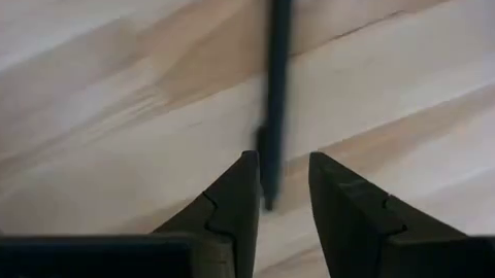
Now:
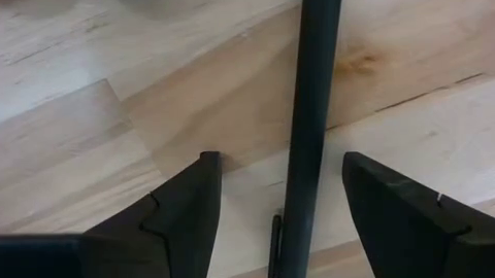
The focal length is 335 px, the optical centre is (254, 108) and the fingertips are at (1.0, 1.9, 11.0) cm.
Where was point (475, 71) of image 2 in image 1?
[396, 9]
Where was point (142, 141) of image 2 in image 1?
[152, 67]
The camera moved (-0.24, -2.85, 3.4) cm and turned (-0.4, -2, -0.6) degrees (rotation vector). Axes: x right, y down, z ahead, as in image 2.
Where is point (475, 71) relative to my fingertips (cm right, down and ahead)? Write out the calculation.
Match in image 1: (396, 9)
Lens distortion: small
With the camera's turn undone = (396, 9) rotated by (0.4, 2, 0.6) degrees = (411, 6)
Parallax in y = 6 - 71 = -65 px
Pixels from centre = 6 - 108 = -102 px
Depth = (focal length × move down - pixels from centre × move ahead) / parallax = (335 × (-2.85) - (-102) × 3.4) / (-65) = (-954.75 - (-346.8)) / (-65) = -607.95 / (-65) = 9.4 cm
Right of the camera = (x - centre x) × depth / focal length = (475 - 254) × 9.4 / 335 = 6.2 cm
Down from the camera = (y - centre y) × depth / focal length = (71 - 108) × 9.4 / 335 = -1.0 cm
Offset = (right, down, depth) - fingertips = (6.2, -1.0, 9.4) - (1.0, 1.9, 11.0) = (5.2, -2.9, -1.6) cm
Between the fingers? no
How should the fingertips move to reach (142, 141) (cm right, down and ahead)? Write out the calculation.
Match in image 1: (152, 67)
Lens distortion: small
With the camera's turn undone = (152, 67) rotated by (0.4, 2, 0.6) degrees = (165, 64)
Parallax in y = 64 - 141 = -77 px
Pixels from centre = 64 - 108 = -44 px
Depth = (focal length × move down - pixels from centre × move ahead) / parallax = (335 × (-2.85) - (-44) × 3.4) / (-77) = (-954.75 - (-149.6)) / (-77) = -805.15 / (-77) = 10.5 cm
Right of the camera = (x - centre x) × depth / focal length = (142 - 254) × 10.5 / 335 = -3.5 cm
Down from the camera = (y - centre y) × depth / focal length = (141 - 108) × 10.5 / 335 = 1.0 cm
Offset = (right, down, depth) - fingertips = (-3.5, 1.0, 10.5) - (1.0, 1.9, 11.0) = (-4.5, -0.9, -0.5) cm
Between the fingers? maybe
